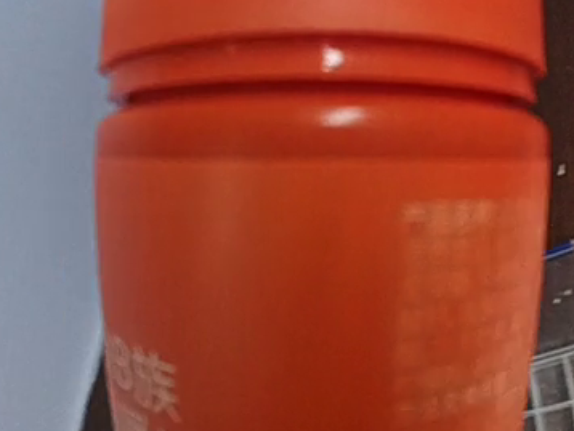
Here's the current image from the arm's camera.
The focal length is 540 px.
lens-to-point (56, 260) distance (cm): 63.1
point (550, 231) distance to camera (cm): 36.6
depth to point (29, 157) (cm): 61.5
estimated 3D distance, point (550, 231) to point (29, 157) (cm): 57.7
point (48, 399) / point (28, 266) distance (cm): 16.5
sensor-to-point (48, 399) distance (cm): 59.5
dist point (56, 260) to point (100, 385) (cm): 16.3
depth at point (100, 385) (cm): 61.6
